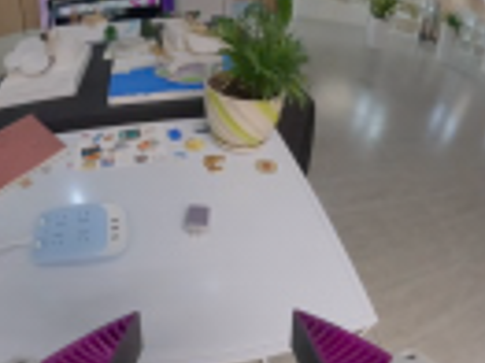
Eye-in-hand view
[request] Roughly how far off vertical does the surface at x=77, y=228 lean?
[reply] 86 deg
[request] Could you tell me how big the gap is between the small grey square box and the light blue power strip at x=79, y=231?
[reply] 108 millimeters
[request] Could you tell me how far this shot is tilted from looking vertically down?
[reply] 49 deg
